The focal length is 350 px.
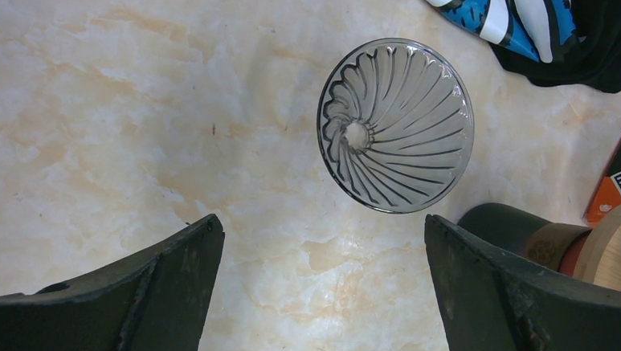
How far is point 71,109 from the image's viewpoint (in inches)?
9.66

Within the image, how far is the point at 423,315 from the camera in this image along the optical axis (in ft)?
1.043

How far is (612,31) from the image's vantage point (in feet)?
0.910

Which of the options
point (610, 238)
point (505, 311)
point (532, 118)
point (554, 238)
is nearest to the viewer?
point (505, 311)

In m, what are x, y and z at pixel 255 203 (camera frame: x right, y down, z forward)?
(-0.043, 0.022, 0.278)

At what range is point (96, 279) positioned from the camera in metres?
0.084

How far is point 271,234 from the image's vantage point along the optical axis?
11.10 inches

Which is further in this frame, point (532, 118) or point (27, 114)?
point (532, 118)

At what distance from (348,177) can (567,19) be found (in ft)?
0.772

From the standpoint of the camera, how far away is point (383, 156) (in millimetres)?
274

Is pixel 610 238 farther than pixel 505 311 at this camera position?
Yes

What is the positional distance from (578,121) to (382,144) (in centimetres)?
24.9

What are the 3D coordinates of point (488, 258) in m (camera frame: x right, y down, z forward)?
(0.049, 0.023, 0.094)

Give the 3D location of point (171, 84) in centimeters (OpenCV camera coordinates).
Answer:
(-10.3, -6.7, 26.2)

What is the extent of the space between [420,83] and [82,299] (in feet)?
0.743

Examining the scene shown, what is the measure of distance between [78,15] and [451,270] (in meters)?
0.285

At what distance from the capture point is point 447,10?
0.304m

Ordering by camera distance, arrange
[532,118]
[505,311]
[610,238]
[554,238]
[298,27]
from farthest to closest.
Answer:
[532,118], [298,27], [554,238], [610,238], [505,311]

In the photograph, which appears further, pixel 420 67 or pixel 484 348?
pixel 420 67

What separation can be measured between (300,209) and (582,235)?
0.203 m

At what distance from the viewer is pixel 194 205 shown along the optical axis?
10.50 inches

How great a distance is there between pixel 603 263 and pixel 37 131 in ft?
1.183

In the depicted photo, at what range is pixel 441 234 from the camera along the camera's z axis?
12.6 centimetres
